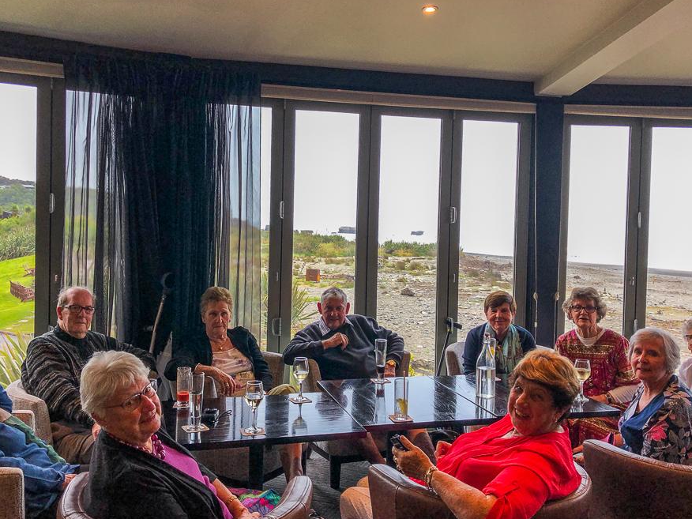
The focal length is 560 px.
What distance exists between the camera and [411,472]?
66.8 inches

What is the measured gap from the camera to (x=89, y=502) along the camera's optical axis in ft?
4.69

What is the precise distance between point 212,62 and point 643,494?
350cm

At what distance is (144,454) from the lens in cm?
151

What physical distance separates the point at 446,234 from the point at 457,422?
7.39ft

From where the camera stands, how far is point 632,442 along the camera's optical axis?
2.19 meters

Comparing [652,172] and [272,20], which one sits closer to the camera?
[272,20]

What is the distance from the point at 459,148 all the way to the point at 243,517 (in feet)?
11.2

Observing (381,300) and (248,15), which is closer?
(248,15)

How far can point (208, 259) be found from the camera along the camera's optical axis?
3.80 meters

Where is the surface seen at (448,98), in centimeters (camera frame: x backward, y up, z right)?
(-431, 123, 78)

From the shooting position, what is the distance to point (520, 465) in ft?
4.93

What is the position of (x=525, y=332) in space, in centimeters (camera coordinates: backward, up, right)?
(-355, -45, 112)

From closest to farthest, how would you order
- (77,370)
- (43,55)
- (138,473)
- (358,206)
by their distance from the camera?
(138,473) → (77,370) → (43,55) → (358,206)

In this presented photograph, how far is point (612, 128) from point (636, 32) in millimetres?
1659

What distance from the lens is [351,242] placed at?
4.34 metres

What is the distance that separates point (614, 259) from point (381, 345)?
2709 millimetres

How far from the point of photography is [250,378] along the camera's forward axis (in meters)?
3.26

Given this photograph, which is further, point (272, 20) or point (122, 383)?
point (272, 20)

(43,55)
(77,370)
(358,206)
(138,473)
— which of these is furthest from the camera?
(358,206)

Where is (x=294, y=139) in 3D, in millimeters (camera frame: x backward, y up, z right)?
(-4182, 898, -388)

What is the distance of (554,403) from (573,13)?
2.35 metres

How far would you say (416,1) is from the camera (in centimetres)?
293
